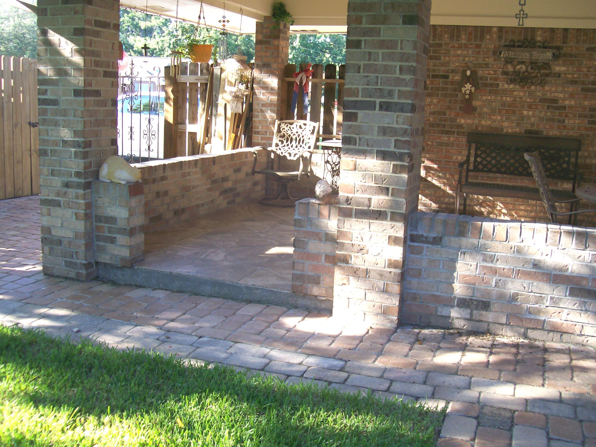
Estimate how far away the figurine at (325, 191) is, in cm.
372.4
